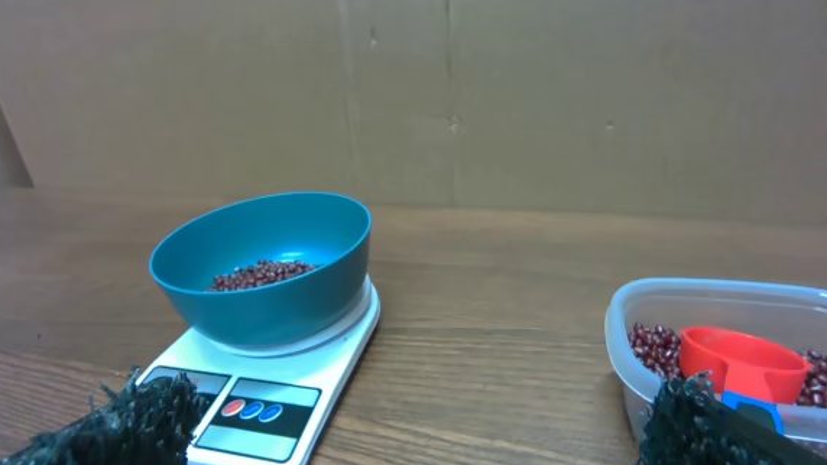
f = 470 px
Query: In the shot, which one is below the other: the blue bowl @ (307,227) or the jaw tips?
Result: The jaw tips
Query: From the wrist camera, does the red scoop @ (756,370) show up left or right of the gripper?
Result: Right
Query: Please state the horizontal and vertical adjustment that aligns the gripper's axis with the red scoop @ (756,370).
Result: Right: 6.8 inches and down: 3.8 inches
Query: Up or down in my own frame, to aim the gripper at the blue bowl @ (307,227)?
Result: Down
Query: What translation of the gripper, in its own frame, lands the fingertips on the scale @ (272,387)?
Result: Left: 4.3 inches, down: 6.5 inches and forward: 7.1 inches
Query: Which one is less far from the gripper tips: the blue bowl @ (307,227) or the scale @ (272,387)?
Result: The scale
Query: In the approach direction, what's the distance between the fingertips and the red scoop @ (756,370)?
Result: Approx. 4.8 inches
